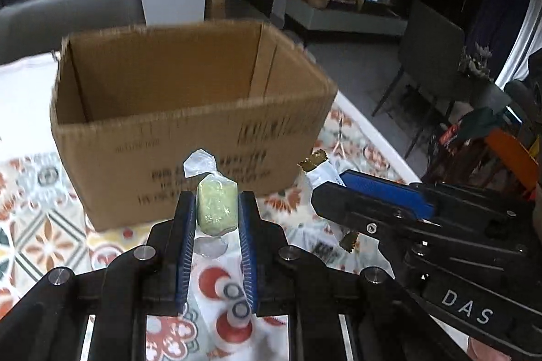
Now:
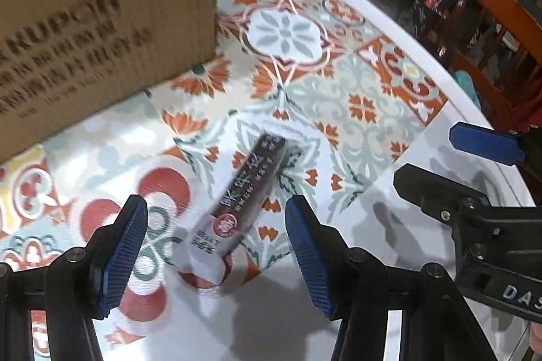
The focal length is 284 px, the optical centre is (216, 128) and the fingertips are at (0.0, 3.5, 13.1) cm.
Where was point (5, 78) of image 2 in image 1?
[181, 181]
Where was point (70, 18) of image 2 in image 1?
[238, 160]
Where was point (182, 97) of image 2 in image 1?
[271, 210]
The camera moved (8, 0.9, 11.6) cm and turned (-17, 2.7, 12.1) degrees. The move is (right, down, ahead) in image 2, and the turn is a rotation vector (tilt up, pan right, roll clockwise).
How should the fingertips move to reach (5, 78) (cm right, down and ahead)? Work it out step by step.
In image 1: (181, 181)
Lens distortion: too large to triangulate
Depth ~ 12.6 cm
Right of the camera ~ -11.9 cm
Down from the camera ~ -2.8 cm
From the fingertips = (right, down, depth) - fingertips = (-11.9, -2.8, 12.6) - (0.0, 3.5, 13.1) = (-11.9, -6.3, -0.5) cm
Is that point where the fingertips would close? no
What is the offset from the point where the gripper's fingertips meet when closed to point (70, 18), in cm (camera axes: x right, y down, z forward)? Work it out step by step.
In image 1: (238, 160)
Lens distortion: too large to triangulate
Depth ~ 12.4 cm
Right of the camera ~ -7.5 cm
Down from the camera ~ -5.7 cm
From the fingertips = (right, down, depth) - fingertips = (-7.5, -5.7, 12.4) - (0.0, 3.5, 13.1) = (-7.5, -9.2, -0.7) cm
Is that point where the fingertips would close? no
